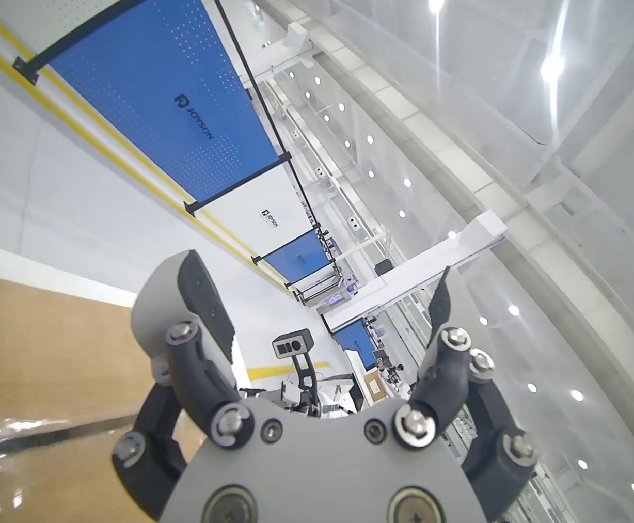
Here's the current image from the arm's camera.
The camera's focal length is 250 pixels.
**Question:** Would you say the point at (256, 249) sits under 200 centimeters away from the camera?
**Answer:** Nope.

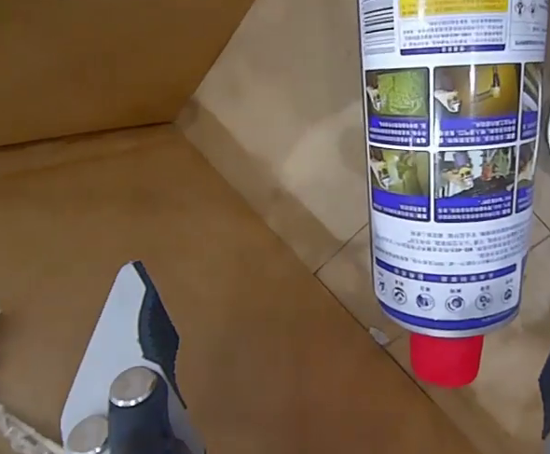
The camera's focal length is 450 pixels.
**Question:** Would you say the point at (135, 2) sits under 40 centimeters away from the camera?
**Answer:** Yep.

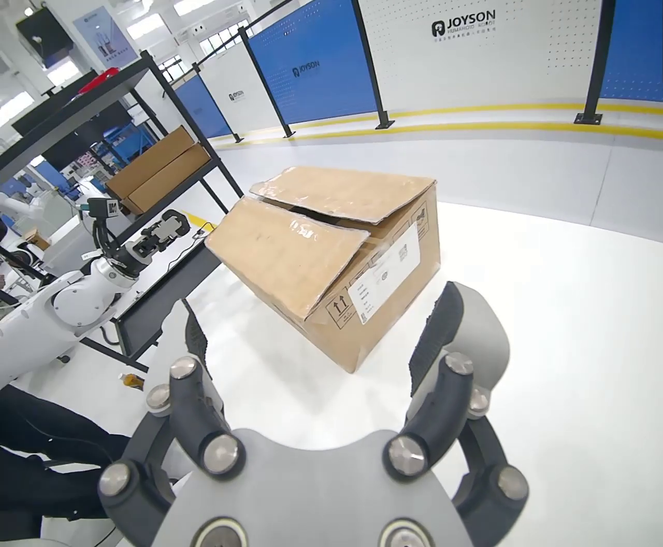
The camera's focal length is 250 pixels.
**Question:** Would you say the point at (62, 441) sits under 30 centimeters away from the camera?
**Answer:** Nope.

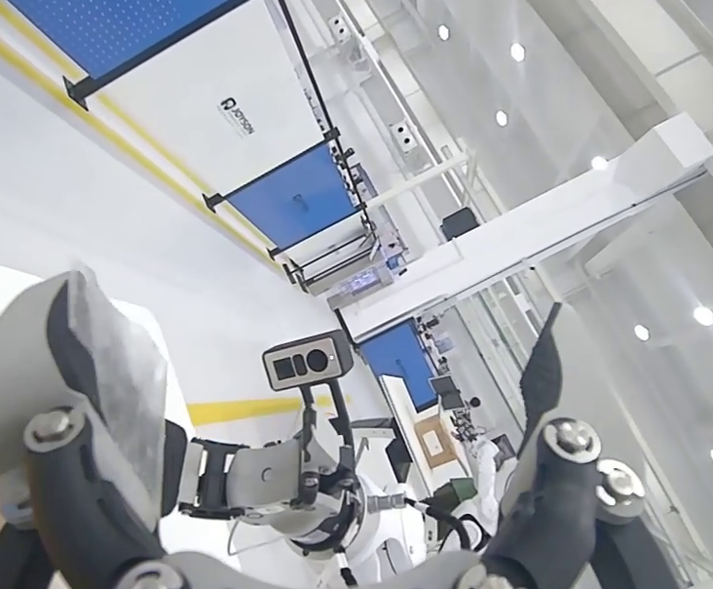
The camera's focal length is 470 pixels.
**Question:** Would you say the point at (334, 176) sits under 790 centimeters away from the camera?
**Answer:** Yep.

